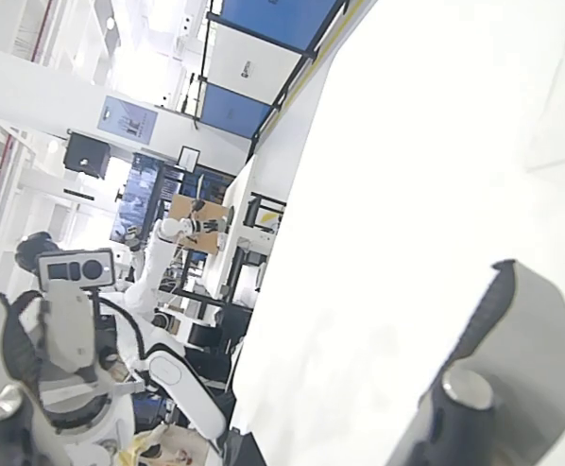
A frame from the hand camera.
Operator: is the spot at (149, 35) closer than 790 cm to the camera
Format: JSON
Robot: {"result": true}
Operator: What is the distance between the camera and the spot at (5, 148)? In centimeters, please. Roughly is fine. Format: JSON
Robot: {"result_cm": 436}
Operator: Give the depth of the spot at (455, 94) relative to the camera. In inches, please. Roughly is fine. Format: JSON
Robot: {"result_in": 13}
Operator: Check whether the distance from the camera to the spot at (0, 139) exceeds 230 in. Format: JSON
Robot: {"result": false}
